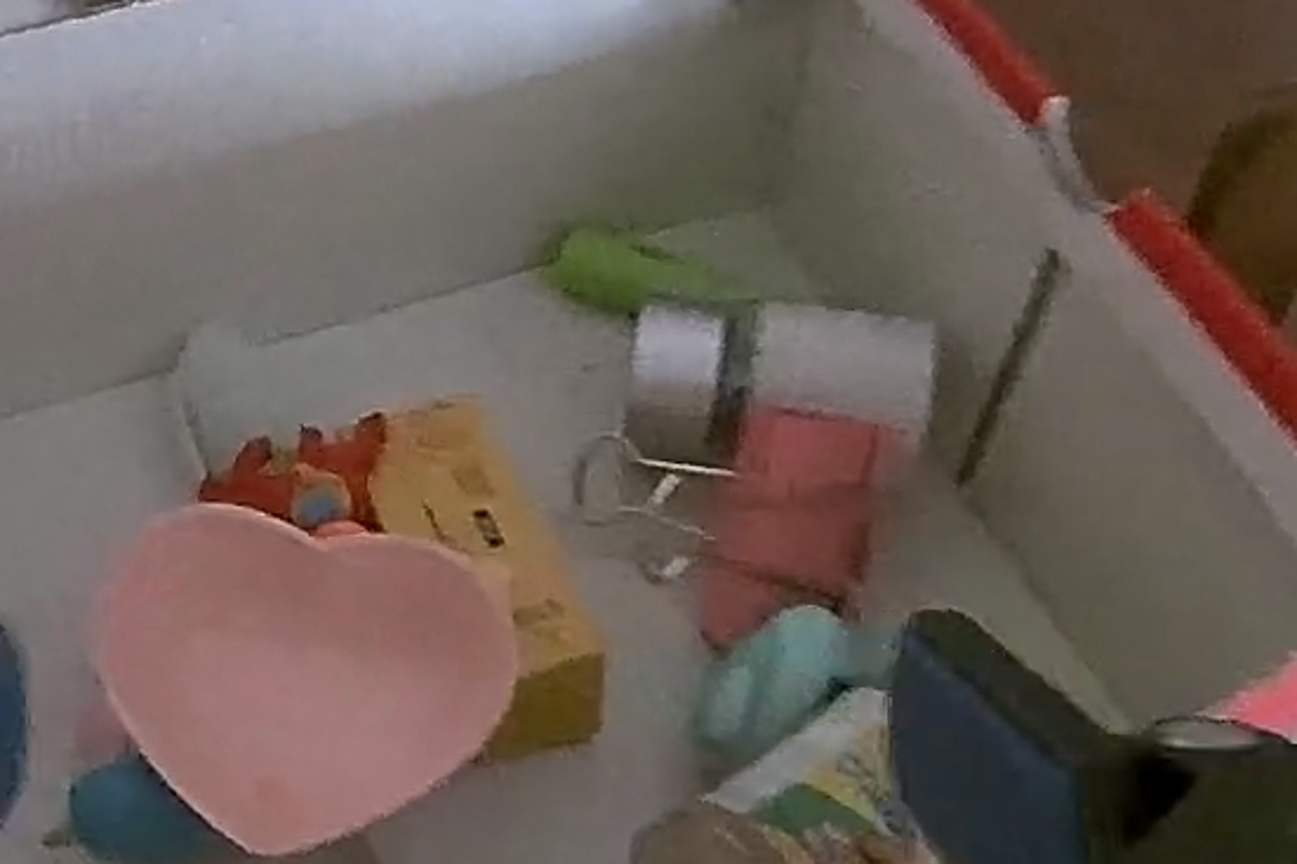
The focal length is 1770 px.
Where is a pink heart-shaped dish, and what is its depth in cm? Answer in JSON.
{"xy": [304, 669], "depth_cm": 30.9}
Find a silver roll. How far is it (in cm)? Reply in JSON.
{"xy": [775, 375], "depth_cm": 37.6}
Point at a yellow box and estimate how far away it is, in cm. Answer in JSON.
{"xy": [504, 563], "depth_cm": 34.8}
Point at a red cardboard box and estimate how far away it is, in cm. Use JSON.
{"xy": [1258, 363], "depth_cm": 30.0}
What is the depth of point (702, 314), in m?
0.390
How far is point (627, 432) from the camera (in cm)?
38.7
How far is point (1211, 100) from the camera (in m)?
1.709
